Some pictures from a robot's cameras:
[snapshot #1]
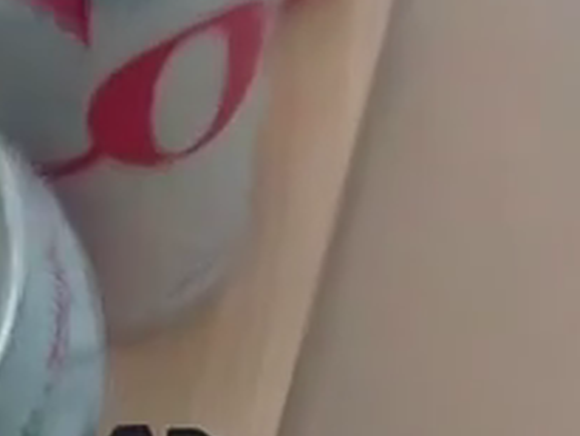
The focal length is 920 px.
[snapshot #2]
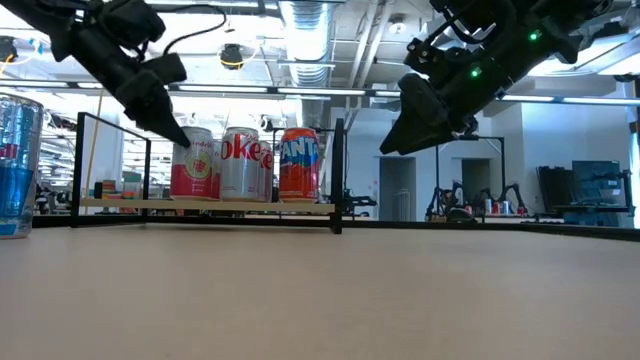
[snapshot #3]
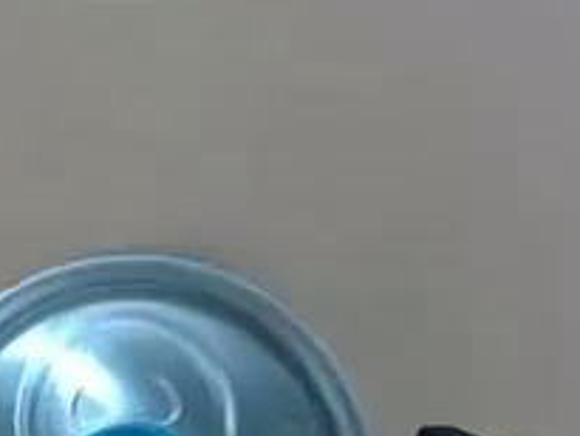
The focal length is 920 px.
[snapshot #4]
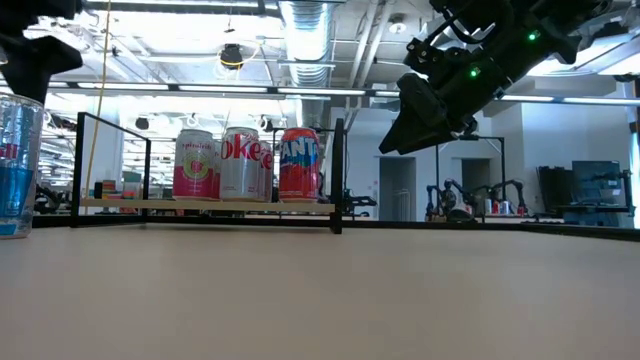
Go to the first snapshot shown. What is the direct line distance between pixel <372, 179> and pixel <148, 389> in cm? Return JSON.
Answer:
{"value_cm": 12.7}
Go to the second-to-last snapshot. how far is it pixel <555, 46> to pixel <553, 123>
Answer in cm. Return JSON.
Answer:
{"value_cm": 1.9}
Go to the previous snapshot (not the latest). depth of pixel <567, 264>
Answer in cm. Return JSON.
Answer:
{"value_cm": 25.1}
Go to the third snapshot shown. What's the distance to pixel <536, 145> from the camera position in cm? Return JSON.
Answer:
{"value_cm": 25.3}
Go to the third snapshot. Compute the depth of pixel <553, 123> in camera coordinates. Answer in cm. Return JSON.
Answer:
{"value_cm": 25.5}
